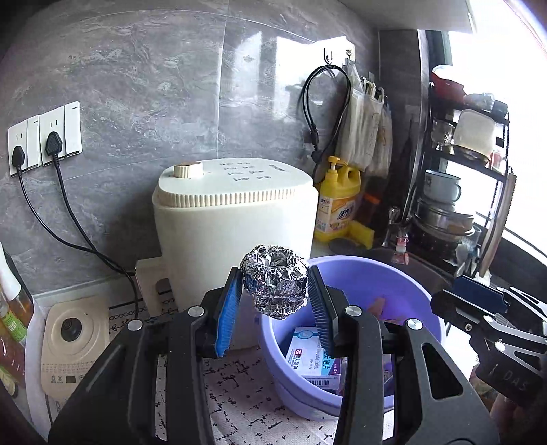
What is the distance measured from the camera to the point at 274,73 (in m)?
0.380

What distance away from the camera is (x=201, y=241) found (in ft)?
0.622

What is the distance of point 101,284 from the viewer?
12.16 inches

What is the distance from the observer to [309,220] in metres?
0.247

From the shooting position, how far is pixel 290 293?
0.355ft

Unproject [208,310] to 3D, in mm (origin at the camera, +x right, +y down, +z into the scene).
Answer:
(-28, 39, 82)

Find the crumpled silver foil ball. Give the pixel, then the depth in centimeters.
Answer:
(274,281), 10.6 centimeters

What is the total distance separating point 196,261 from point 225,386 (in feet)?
0.659

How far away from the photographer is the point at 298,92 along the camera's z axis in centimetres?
43.4

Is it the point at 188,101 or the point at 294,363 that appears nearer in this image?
the point at 294,363

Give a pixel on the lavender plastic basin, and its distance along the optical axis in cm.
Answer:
(393, 277), 23.2 cm

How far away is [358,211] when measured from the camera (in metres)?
0.684

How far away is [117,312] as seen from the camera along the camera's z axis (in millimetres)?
309

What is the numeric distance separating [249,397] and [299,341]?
0.116 meters

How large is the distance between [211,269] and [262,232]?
65 millimetres

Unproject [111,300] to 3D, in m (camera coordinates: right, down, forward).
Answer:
(-0.336, 0.168, 0.319)

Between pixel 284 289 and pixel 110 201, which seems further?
pixel 110 201

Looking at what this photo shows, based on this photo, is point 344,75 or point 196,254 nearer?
point 196,254

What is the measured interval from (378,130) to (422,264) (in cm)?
42.9
